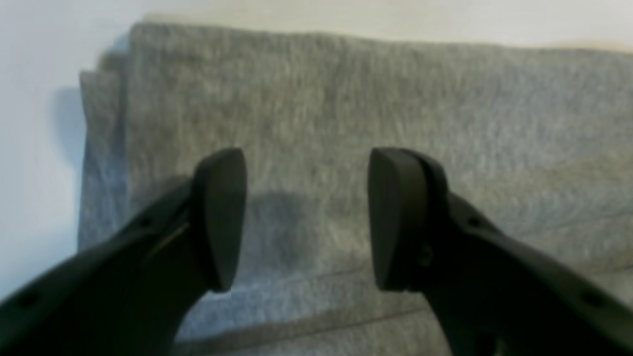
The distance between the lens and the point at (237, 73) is 12.7 cm.
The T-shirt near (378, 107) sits 13.9 cm from the camera.
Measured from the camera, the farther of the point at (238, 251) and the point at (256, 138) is the point at (256, 138).
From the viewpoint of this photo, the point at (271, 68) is 13.1 cm away.
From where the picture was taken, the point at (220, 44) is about 12.7 cm away.
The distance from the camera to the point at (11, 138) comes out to 11.3 cm.
